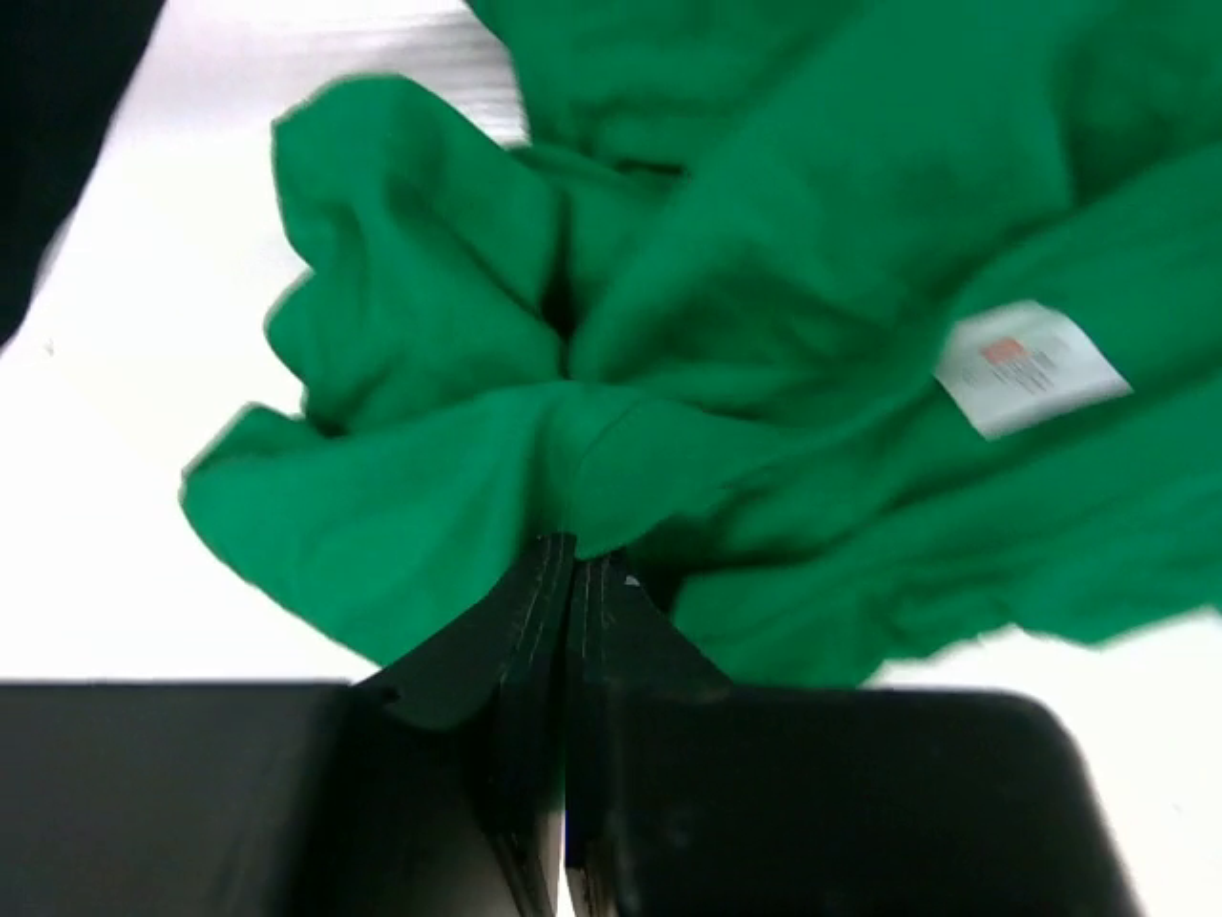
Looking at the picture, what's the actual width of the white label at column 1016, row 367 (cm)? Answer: 3.0 centimeters.
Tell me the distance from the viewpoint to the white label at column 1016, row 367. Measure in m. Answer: 0.160 meters.
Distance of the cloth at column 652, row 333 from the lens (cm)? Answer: 15.6 centimeters.
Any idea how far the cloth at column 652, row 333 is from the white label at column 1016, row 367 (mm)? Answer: 79 millimeters.
